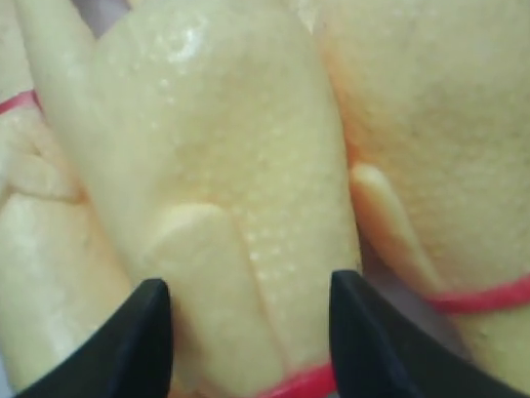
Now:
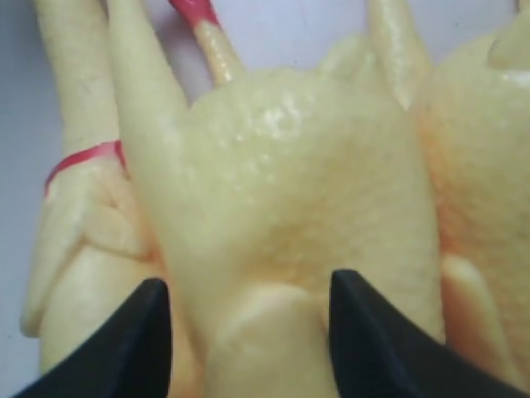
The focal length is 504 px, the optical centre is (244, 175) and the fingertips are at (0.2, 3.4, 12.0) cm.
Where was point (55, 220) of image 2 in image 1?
out of view
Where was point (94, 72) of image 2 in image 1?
[5, 22]
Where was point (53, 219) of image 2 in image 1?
out of view
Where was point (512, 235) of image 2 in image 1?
[406, 136]
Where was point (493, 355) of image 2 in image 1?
[404, 247]
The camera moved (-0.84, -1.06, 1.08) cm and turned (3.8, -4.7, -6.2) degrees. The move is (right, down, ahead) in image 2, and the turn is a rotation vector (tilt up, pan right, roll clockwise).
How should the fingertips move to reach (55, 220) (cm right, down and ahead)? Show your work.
Match in image 1: out of view, so can't triangulate
Depth by eye ≈ 15.2 cm
Right of the camera = (x − centre x) × depth ÷ focal length = (55 − 244) × 15.2 ÷ 504 = -5.7 cm
Down from the camera = (y − centre y) × depth ÷ focal length = (220 − 175) × 15.2 ÷ 504 = 1.4 cm
Offset = (right, down, depth) − fingertips = (-5.7, 1.4, 15.2) − (0.2, 3.4, 12.0) = (-5.9, -2.0, 3.2) cm
Would closing now pinch that exact spot? no
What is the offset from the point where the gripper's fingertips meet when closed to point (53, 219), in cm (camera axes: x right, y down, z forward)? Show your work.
Match in image 1: out of view, so can't triangulate
Depth by eye ≈ 15.3 cm
Right of the camera = (x − centre x) × depth ÷ focal length = (53 − 244) × 15.3 ÷ 504 = -5.8 cm
Down from the camera = (y − centre y) × depth ÷ focal length = (219 − 175) × 15.3 ÷ 504 = 1.3 cm
Offset = (right, down, depth) − fingertips = (-5.8, 1.3, 15.3) − (0.2, 3.4, 12.0) = (-6.0, -2.1, 3.3) cm
Would closing now pinch that exact spot? no
